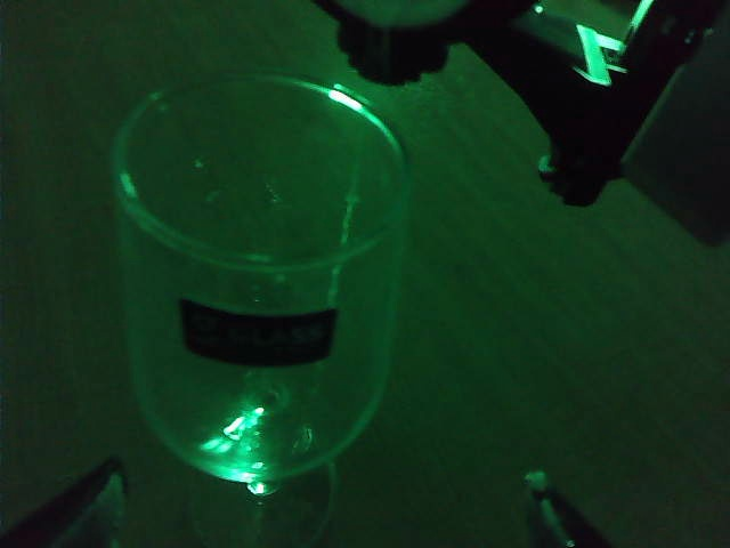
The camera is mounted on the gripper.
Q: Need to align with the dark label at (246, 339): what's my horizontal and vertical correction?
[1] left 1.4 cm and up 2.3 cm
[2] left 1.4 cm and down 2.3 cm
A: [1]
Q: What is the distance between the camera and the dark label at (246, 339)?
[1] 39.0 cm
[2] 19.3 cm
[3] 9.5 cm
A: [3]
